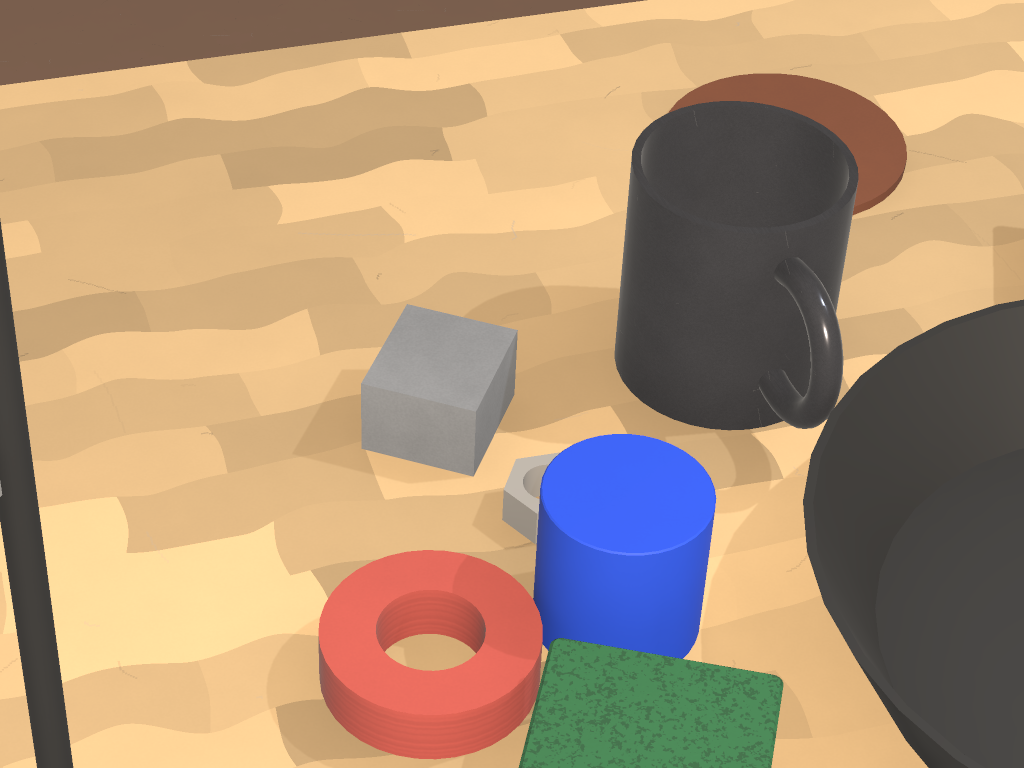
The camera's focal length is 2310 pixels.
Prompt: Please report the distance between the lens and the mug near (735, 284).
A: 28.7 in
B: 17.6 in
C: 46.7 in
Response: A: 28.7 in

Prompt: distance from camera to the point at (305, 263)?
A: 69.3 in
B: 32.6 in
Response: B: 32.6 in

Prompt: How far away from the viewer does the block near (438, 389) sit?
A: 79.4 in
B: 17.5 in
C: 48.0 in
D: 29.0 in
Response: D: 29.0 in

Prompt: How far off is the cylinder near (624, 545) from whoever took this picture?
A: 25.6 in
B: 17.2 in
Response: A: 25.6 in

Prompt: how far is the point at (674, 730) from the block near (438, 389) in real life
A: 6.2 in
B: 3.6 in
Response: A: 6.2 in

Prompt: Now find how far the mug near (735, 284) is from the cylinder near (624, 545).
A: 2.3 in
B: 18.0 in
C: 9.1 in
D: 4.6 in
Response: D: 4.6 in

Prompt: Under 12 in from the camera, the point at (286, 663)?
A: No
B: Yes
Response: A: No

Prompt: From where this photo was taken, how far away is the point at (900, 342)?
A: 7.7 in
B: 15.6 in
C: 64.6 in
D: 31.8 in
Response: D: 31.8 in

